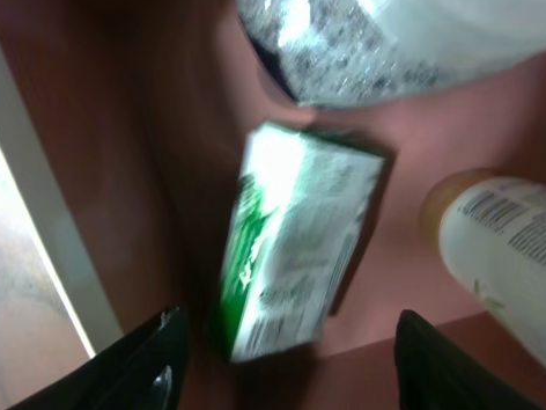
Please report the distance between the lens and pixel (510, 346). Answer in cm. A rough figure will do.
17 cm

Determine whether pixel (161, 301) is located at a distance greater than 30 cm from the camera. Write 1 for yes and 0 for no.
0

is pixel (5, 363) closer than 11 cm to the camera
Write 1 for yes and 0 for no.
0

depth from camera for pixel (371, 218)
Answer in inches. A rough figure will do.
7 in

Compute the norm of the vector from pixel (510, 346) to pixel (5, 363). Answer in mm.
252 mm

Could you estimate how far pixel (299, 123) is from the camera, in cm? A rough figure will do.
17 cm

